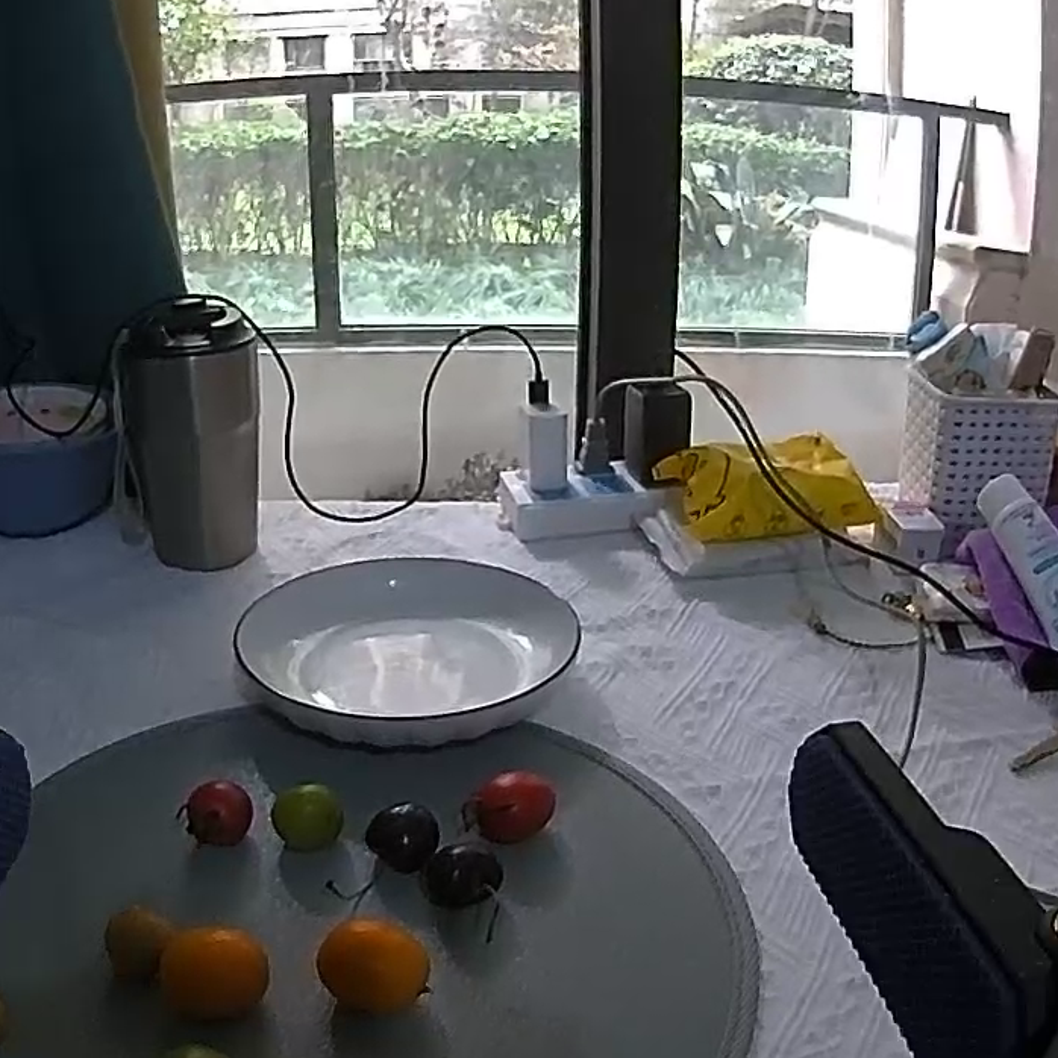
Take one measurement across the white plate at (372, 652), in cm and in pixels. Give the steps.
True span ≈ 17.5 cm
Edges: (235, 651), (576, 651)
Span in the image = 576 - 235 = 341 px
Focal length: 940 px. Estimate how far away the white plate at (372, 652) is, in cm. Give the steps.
Depth = focal length × true span / span in the image = 940 × 17.5 / 341 = 48.2 cm
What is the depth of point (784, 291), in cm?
222.3
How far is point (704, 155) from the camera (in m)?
2.102
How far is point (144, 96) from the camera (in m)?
0.604
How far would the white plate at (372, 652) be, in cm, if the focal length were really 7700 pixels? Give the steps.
Depth = focal length × true span / span in the image = 7700 × 17.5 / 341 = 395.2 cm
